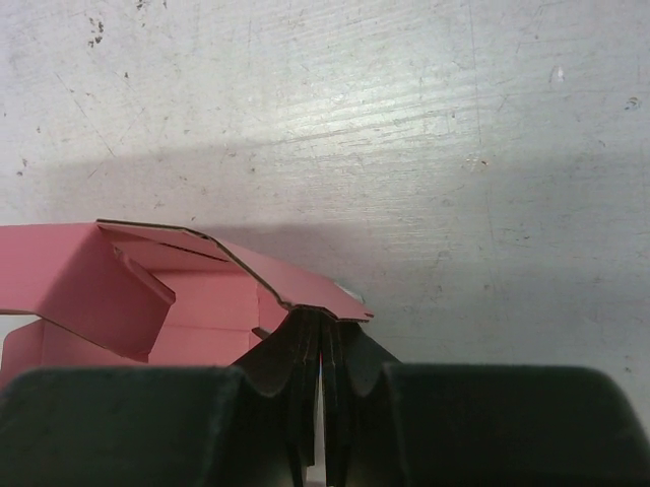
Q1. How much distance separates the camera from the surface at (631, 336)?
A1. The camera is 120 mm from the surface at (631, 336).

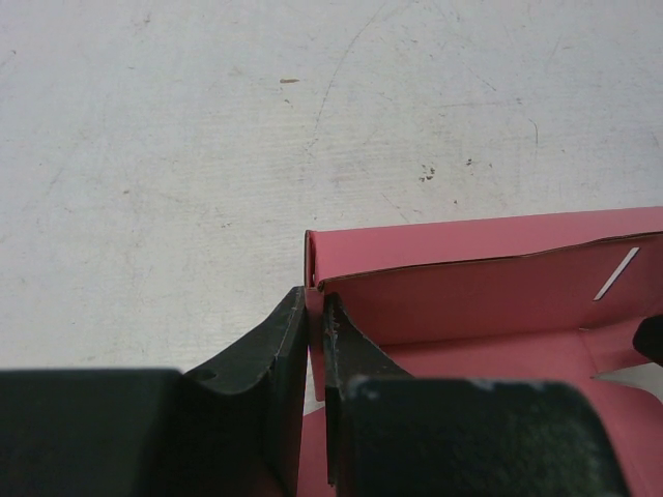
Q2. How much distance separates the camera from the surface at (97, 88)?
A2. The camera is 271 mm from the surface at (97, 88).

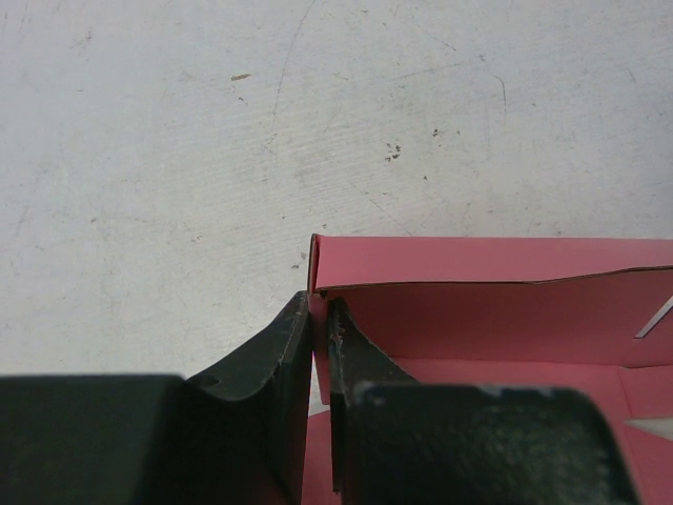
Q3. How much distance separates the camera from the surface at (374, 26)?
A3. The camera is 256 mm from the surface at (374, 26).

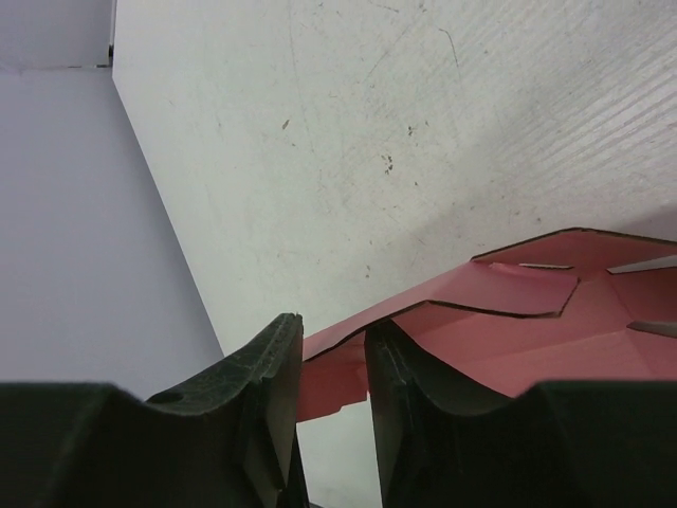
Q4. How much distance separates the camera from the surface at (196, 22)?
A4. The camera is 389 mm from the surface at (196, 22).

